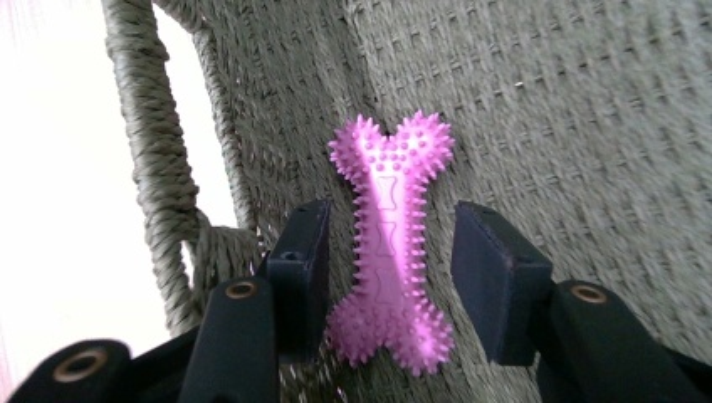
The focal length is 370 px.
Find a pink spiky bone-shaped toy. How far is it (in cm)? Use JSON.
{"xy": [388, 252], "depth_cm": 16.2}
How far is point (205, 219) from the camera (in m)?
0.10
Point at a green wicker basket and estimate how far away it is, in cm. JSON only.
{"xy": [546, 101], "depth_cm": 18.2}
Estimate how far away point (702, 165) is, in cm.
16.7
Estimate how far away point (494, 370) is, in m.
0.18
